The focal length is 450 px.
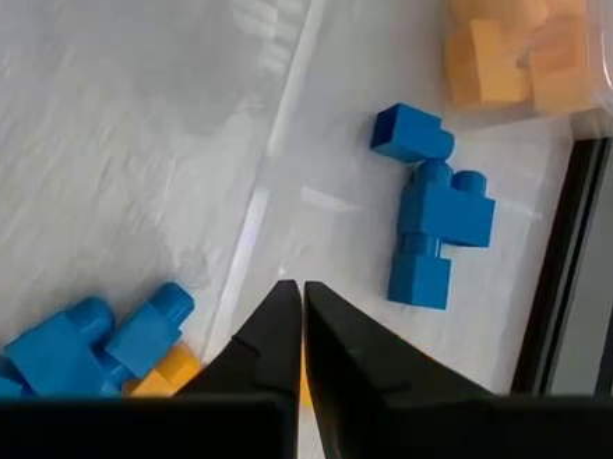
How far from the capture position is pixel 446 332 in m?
0.391

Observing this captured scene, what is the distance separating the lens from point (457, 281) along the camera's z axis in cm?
39.6

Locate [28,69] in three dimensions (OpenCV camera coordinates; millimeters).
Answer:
(-182, -105, 276)

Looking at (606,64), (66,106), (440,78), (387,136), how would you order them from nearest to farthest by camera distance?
(606,64), (66,106), (387,136), (440,78)

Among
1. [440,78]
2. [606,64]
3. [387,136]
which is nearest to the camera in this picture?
[606,64]

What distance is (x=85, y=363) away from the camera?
0.258 meters

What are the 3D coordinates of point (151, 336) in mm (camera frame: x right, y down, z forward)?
(-96, 67, 272)

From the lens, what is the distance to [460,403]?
4.5cm

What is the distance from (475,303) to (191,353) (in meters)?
0.243

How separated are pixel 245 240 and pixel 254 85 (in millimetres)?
115

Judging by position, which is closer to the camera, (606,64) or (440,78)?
(606,64)

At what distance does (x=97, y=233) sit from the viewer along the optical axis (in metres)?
0.290

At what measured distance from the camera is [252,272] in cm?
33.0

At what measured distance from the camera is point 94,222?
289 millimetres

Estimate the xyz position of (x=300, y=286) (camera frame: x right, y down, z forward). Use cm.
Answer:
(-0.5, 4.3, 34.3)

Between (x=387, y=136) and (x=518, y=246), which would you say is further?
(x=518, y=246)

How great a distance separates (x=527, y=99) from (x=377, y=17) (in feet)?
0.430

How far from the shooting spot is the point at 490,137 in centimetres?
40.9

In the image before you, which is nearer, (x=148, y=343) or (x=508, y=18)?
(x=148, y=343)

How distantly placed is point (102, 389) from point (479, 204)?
0.298m

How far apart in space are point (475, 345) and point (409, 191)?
146 mm

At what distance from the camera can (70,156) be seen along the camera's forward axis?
0.934 feet

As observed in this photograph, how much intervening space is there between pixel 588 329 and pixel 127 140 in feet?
1.383
